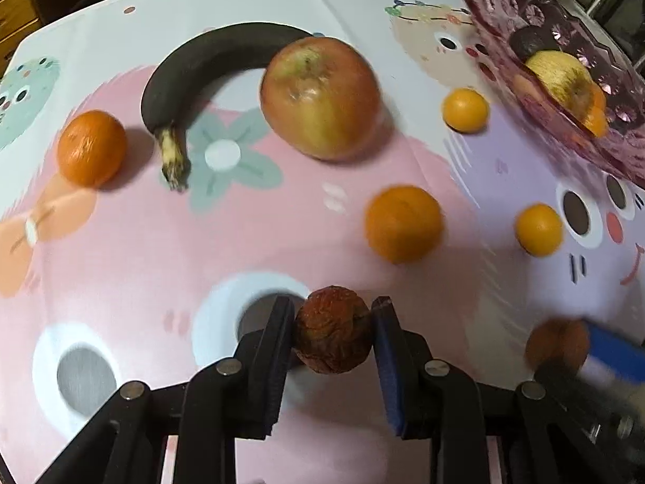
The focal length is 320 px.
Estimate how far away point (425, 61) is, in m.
0.24
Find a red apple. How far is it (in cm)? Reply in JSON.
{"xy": [318, 92], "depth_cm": 14.0}
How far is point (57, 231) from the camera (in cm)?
14.4
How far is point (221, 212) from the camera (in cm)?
16.5
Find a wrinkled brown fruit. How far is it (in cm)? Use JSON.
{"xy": [333, 325], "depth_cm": 10.4}
